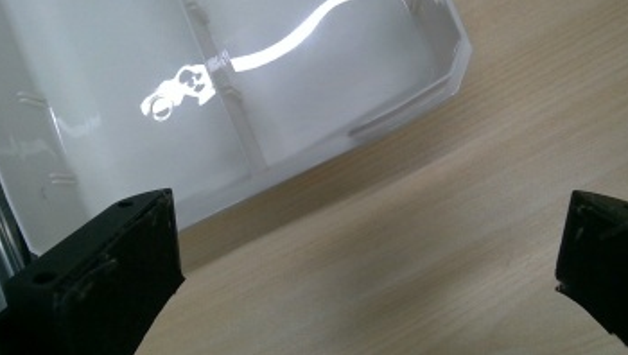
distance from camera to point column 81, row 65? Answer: Close to 18.0 centimeters.
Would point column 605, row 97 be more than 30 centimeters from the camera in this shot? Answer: no
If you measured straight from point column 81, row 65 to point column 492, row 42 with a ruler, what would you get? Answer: Approximately 17.8 centimeters.
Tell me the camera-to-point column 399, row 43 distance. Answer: Estimated at 15.7 centimeters.
